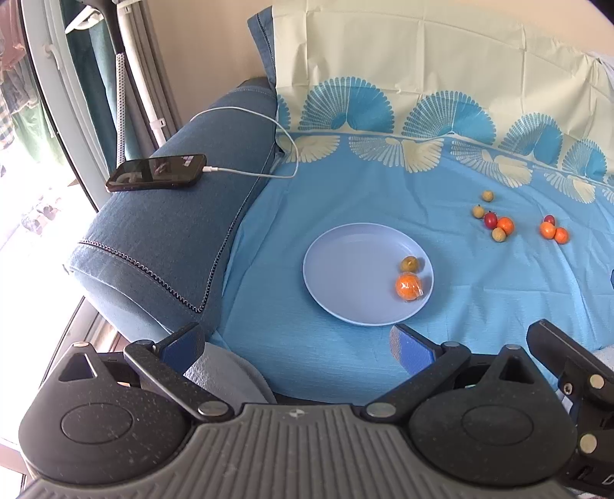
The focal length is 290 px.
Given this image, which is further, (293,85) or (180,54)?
(180,54)

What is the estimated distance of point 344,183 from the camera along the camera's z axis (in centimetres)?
59.7

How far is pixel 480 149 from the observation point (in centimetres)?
62.2

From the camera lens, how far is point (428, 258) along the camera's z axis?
1.450 ft

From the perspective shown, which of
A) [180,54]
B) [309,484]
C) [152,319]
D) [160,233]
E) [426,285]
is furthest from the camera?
[180,54]

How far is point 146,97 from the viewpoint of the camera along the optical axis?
667 mm

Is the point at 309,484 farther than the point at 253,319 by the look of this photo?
No

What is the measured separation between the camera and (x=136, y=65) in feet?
1.901

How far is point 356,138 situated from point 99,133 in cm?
83.8

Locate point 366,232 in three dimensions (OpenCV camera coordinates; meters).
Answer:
(0.113, -0.042, 0.473)

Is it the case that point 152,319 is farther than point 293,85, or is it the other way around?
point 293,85

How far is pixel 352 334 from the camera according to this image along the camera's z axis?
366 millimetres

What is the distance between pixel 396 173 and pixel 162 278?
0.527 meters

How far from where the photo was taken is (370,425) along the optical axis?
0.056m

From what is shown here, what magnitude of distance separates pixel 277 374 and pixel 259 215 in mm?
304

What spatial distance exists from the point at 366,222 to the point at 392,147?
0.949 ft

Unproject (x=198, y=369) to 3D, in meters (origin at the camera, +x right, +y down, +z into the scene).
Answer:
(-0.108, 0.120, 0.276)

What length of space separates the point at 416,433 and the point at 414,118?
78.3 cm

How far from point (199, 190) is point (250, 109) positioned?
330mm

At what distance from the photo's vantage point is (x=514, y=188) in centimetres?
54.4

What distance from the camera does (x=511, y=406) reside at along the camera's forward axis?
1.92 inches

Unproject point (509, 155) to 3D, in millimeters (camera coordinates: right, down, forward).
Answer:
(592, -287, 605)

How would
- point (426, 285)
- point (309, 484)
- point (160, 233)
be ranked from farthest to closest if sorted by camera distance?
point (426, 285)
point (160, 233)
point (309, 484)
